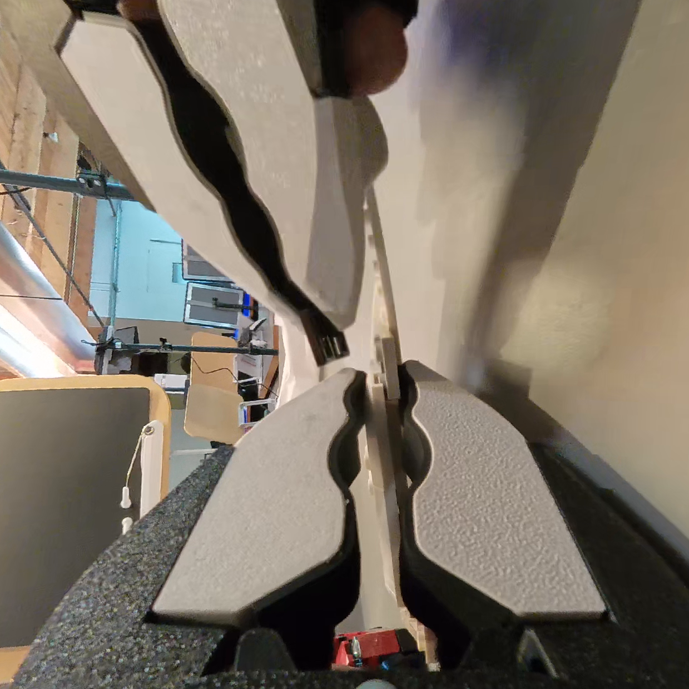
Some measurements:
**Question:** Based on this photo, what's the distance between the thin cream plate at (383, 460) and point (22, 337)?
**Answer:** approximately 522.0 cm

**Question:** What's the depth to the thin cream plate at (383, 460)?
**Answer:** approximately 11.1 cm

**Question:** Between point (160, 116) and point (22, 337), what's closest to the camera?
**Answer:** point (160, 116)

